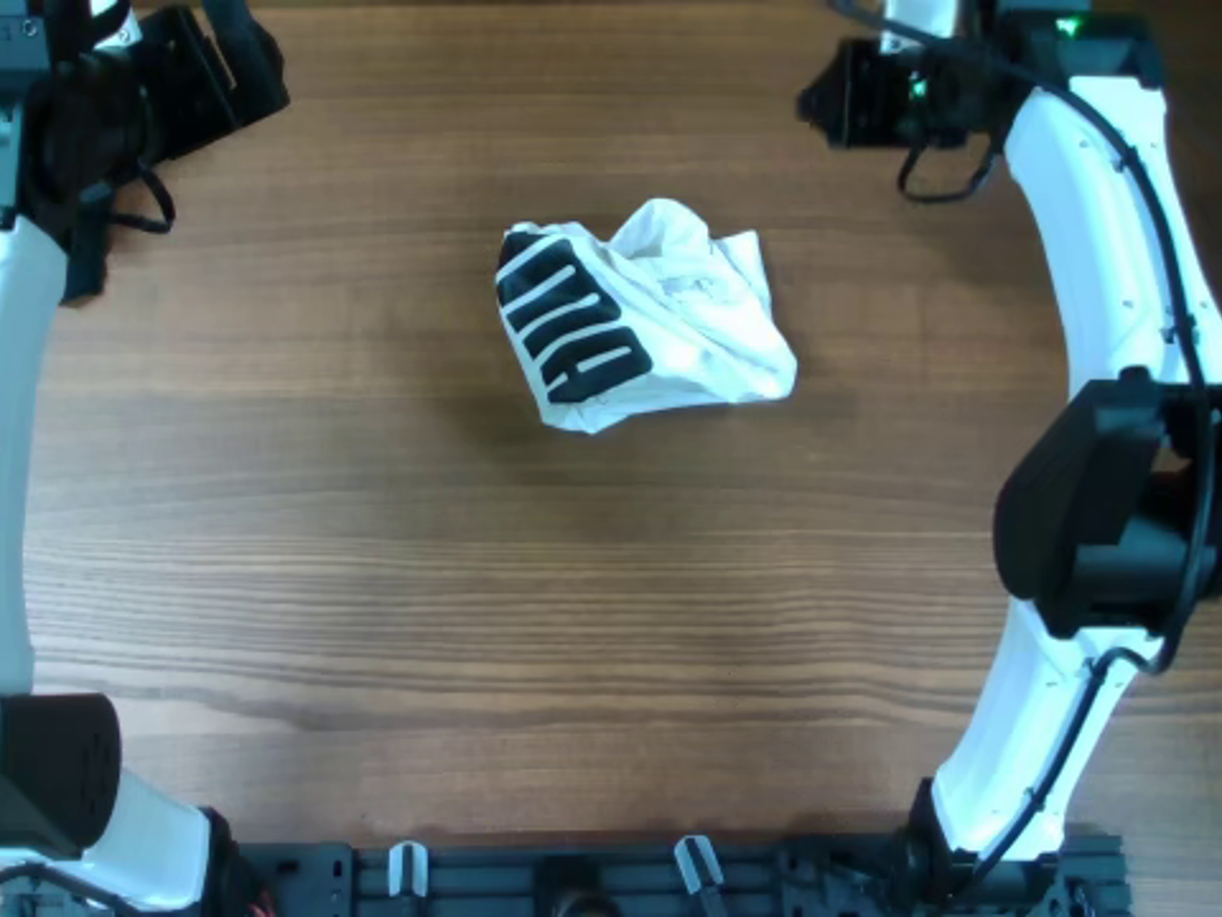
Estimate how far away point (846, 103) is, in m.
0.739
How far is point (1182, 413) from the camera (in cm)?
50.9
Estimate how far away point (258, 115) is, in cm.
61.8
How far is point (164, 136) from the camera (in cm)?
59.2
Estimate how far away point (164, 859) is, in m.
0.632
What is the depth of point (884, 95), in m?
0.739
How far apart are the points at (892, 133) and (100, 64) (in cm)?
48.6
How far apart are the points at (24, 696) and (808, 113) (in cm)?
65.6
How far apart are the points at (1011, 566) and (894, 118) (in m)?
0.322
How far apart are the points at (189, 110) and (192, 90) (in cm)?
1.1
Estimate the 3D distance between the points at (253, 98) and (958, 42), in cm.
42.5
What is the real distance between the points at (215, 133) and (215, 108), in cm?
1.3
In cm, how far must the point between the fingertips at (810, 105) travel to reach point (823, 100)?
1.0
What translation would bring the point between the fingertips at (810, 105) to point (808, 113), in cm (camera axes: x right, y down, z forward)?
-0.5, 1.0, -1.4
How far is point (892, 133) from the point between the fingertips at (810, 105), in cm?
10.5
